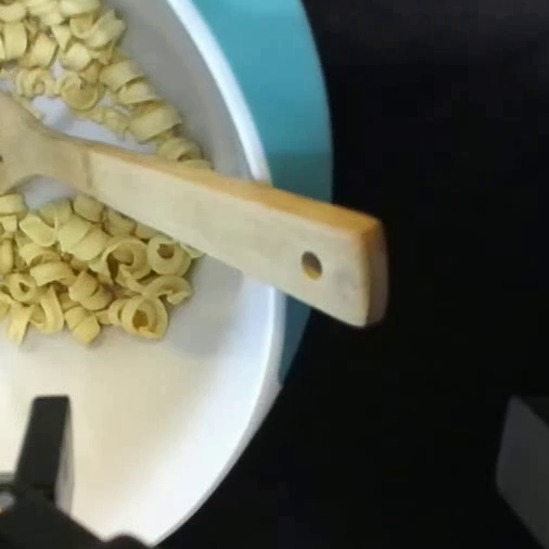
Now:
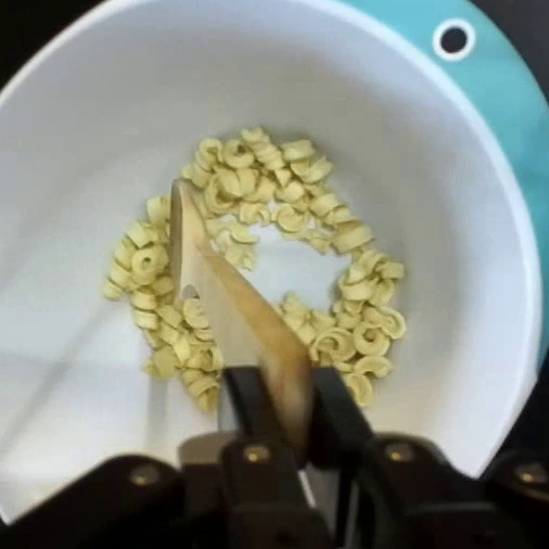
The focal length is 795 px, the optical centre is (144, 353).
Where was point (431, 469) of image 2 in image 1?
on the gripper
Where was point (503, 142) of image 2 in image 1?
[236, 61]
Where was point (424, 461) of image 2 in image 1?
on the gripper
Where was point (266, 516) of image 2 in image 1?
on the gripper
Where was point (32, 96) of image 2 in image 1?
out of view
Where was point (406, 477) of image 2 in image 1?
on the gripper
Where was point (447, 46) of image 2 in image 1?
out of view
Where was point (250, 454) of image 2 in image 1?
on the gripper
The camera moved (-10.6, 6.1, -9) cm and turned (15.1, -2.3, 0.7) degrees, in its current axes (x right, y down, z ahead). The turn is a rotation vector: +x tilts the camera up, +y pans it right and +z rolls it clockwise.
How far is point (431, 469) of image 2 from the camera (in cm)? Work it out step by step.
Match in image 1: it moves with the camera, so can't triangulate
Depth by eye ≈ 12.5 cm
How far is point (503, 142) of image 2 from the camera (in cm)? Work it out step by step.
Match in image 1: (236, 61)
Lens distortion: small
With the camera's turn undone = (236, 61) rotated by (-15.1, 2.3, -0.7) degrees = (260, 280)
Shift in x = 260 - 503 = -243 px
Pixels from centre = 260 - 144 = 116 px
Depth = (focal length × move right - pixels from centre × move ahead) / shift = (795 × (-10.6) - 116 × (-9)) / (-243) = (-8427 - (-1044)) / (-243) = -7383 / (-243) = 30.4 cm
